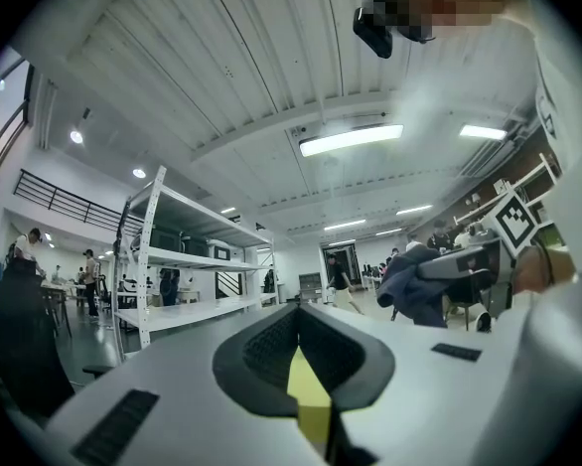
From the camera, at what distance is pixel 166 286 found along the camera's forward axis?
3.253m

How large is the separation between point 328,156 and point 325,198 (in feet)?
3.566

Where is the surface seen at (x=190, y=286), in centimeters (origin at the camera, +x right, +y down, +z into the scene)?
(-310.9, 167.0, 398.6)

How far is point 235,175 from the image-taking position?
2.279 metres

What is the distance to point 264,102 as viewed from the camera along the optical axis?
1240 mm

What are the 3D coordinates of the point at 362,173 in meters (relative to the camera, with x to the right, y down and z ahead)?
(1.348, -1.130, 2.574)

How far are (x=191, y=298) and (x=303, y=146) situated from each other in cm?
464.1

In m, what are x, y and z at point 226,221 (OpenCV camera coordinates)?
(-0.656, -0.122, 1.463)

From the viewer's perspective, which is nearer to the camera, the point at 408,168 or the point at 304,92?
the point at 304,92

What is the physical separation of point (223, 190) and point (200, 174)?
54.5 cm

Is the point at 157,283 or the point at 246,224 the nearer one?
the point at 246,224

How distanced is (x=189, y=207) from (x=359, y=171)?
2702 mm

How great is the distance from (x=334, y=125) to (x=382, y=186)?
184.7cm

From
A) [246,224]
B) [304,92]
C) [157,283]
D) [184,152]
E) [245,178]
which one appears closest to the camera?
[304,92]

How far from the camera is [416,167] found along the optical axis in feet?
7.859

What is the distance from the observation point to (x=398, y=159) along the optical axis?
219.7 cm

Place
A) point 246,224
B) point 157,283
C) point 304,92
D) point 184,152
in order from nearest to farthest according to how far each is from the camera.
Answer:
point 304,92 → point 184,152 → point 246,224 → point 157,283

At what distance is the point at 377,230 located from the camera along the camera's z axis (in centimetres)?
544.1

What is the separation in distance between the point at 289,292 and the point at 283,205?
3698mm

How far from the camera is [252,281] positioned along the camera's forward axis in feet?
8.226

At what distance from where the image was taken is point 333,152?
2040 mm

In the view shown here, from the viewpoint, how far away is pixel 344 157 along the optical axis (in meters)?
2.155
